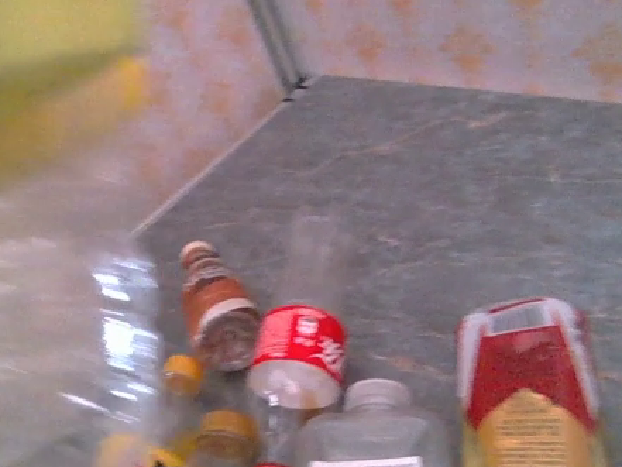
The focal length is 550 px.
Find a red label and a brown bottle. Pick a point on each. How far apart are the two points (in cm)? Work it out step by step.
Red label: pixel (302, 333), depth ≈ 36.1 cm
Brown bottle: pixel (220, 312), depth ≈ 39.9 cm
Difference in the image plane ≈ 5.7 cm
Depth difference = 39.9 - 36.1 = 3.8 cm
Total distance = √(difference in the image plane² + depth difference²) = √(5.7² + 3.8²) = 6.9 cm
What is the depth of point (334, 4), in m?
0.655
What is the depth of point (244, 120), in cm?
79.2
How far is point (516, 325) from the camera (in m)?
0.293
